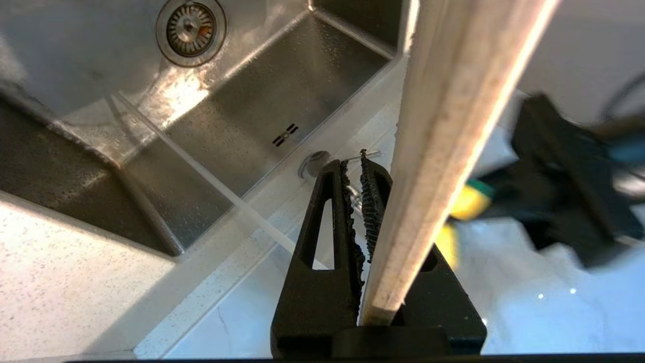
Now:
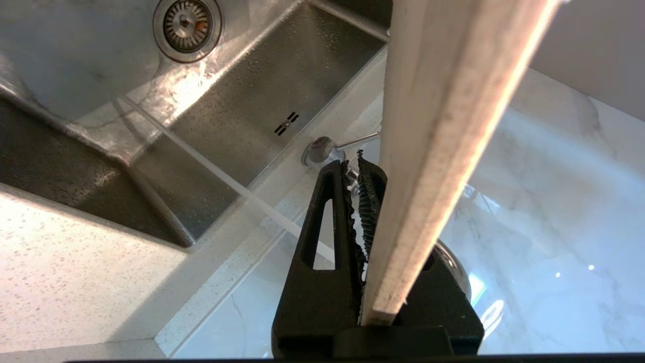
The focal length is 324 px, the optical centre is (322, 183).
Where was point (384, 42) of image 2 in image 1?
[387, 60]
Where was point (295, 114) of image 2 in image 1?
[294, 126]
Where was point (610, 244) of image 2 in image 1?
[601, 274]
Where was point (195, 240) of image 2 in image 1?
[184, 249]
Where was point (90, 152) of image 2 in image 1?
[81, 152]
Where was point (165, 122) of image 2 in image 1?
[161, 125]
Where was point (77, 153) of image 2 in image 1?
[67, 153]
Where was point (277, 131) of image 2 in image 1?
[276, 142]
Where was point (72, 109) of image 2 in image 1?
[65, 107]
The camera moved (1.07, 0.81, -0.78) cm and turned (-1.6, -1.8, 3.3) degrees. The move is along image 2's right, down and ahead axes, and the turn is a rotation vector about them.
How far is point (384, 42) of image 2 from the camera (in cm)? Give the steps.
In image 1: (387, 60)
Lens distortion: small
Corrected for the turn = (387, 60) rotated by (1.6, 1.8, -3.3) degrees = (391, 45)
Disparity in x = 391 − 384 = 7 px, too small to triangulate
Depth by eye ≈ 58.0 cm
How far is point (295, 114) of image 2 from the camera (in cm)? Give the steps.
In image 1: (294, 126)
Lens distortion: small
Corrected for the turn = (294, 126) rotated by (1.6, 1.8, -3.3) degrees = (301, 118)
Disparity in x = 301 − 295 = 6 px, too small to triangulate
Depth by eye ≈ 56.0 cm
